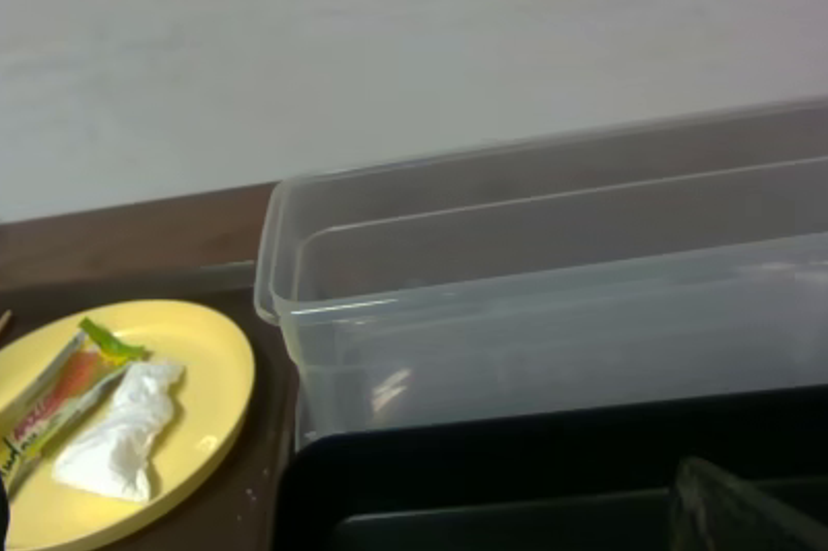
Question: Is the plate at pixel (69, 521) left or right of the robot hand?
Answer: Left.

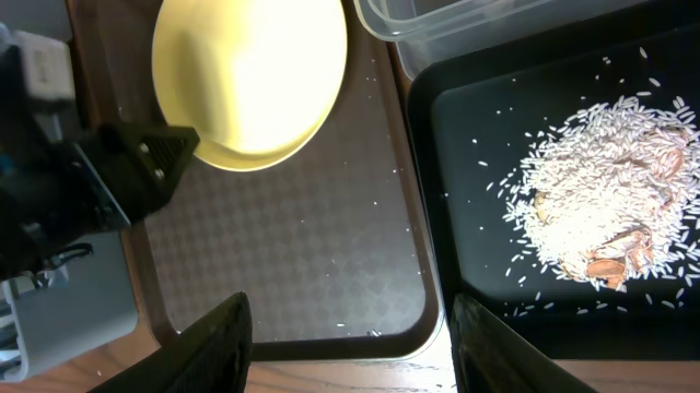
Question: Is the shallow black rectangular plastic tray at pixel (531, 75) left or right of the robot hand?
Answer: Right.

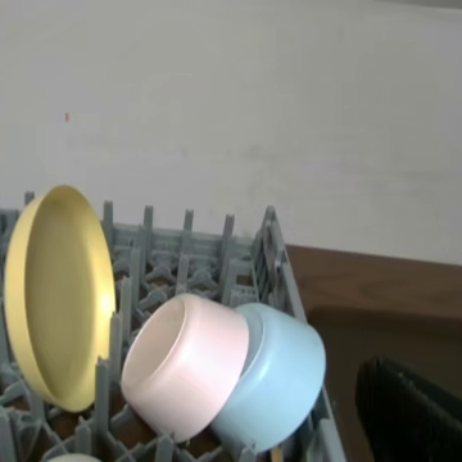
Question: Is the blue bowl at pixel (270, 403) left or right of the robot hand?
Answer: Right.

